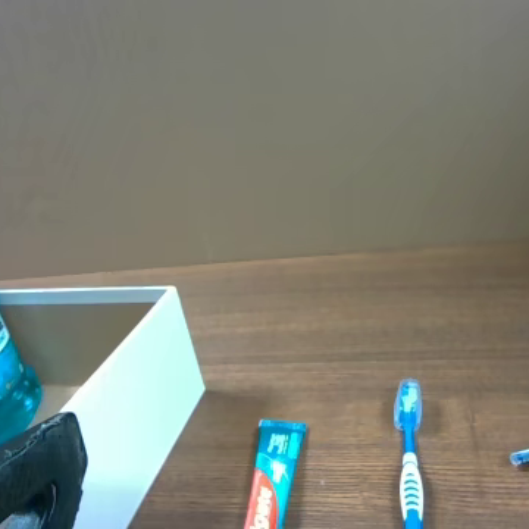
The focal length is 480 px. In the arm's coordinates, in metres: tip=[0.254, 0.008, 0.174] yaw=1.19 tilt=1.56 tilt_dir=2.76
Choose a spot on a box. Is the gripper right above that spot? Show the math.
Box: pixel (102, 338)
Spot straight below the gripper: below the image
Error right in the image ≈ -0.198 m
Error up in the image ≈ 0.252 m
Image right, in the arm's axes = (cos(yaw), sin(yaw)) = (cos(1.19), sin(1.19)) = (0.372, 0.928)
Image up, in the arm's axes = (-sin(yaw), cos(yaw)) = (-0.928, 0.372)
Move = error right * image right + error up * image up = -0.198 * (0.372, 0.928) + 0.252 * (-0.928, 0.372) = (-0.308, -0.090) m
Target = tip + move = (0.254, 0.008) + (-0.308, -0.090) = (-0.054, -0.082) m
Length of the move = sqrt((-0.308)^2 + (-0.090)^2) = 0.321 m
Lined up (within 0.02 m)? 0.321 >= 0.02, so no
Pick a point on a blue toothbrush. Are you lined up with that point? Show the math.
Blue toothbrush: pixel (409, 390)
Spot straight below the gripper: below the image
Error right in the image ≈ 0.042 m
Error up in the image ≈ 0.202 m
Image right, in the arm's axes = (cos(yaw), sin(yaw)) = (cos(1.19), sin(1.19)) = (0.372, 0.928)
Image up, in the arm's axes = (-sin(yaw), cos(yaw)) = (-0.928, 0.372)
Move = error right * image right + error up * image up = 0.042 * (0.372, 0.928) + 0.202 * (-0.928, 0.372) = (-0.172, 0.114) m
Target = tip + move = (0.254, 0.008) + (-0.172, 0.114) = (0.082, 0.122) m
Length of the move = sqrt((-0.172)^2 + 0.114^2) = 0.206 m
Lined up (within 0.02 m)? 0.206 >= 0.02, so no
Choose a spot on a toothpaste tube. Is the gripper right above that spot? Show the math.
Toothpaste tube: pixel (281, 434)
Spot straight below the gripper: below the image
Error right in the image ≈ -0.051 m
Error up in the image ≈ 0.182 m
Image right, in the arm's axes = (cos(yaw), sin(yaw)) = (cos(1.19), sin(1.19)) = (0.372, 0.928)
Image up, in the arm's axes = (-sin(yaw), cos(yaw)) = (-0.928, 0.372)
Move = error right * image right + error up * image up = -0.051 * (0.372, 0.928) + 0.182 * (-0.928, 0.372) = (-0.188, 0.020) m
Target = tip + move = (0.254, 0.008) + (-0.188, 0.020) = (0.066, 0.028) m
Length of the move = sqrt((-0.188)^2 + 0.020^2) = 0.189 m
Lined up (within 0.02 m)? 0.189 >= 0.02, so no
